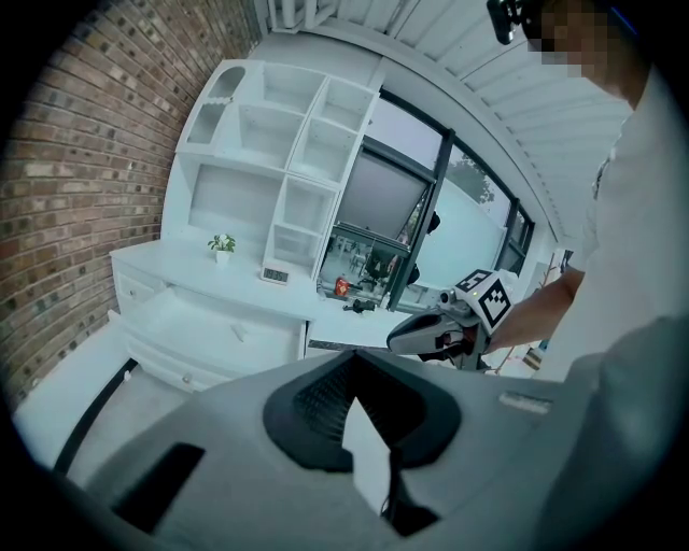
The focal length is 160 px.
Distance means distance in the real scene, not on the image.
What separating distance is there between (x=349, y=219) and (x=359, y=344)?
1214mm

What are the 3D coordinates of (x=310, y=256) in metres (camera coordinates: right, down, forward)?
(-0.246, -0.117, 1.083)

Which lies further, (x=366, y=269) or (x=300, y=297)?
(x=366, y=269)

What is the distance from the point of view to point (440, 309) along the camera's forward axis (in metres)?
0.25

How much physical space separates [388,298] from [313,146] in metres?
1.52

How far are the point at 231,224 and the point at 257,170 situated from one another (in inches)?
16.99

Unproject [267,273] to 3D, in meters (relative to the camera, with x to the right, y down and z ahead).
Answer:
(-0.354, 0.000, 0.684)

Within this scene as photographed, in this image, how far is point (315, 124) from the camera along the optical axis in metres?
0.67

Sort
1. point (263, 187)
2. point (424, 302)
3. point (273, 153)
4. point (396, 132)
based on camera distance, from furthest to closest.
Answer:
1. point (424, 302)
2. point (396, 132)
3. point (263, 187)
4. point (273, 153)

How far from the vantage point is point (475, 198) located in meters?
1.67

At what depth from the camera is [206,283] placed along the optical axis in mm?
508

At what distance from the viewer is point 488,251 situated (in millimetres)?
1956

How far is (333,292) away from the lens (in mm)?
1677

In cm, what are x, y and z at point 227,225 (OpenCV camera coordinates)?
(-82.8, -33.8, 95.7)

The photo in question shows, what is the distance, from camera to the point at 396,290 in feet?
5.57

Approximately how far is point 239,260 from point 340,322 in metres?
0.91

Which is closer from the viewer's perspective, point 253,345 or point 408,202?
point 253,345

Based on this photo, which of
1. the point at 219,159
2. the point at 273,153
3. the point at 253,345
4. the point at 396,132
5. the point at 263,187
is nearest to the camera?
the point at 253,345

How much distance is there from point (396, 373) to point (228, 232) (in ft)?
4.21

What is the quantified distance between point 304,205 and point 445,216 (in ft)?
5.11

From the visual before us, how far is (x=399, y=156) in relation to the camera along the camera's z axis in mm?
1294

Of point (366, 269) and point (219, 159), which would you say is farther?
point (366, 269)

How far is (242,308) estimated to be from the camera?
0.53 meters
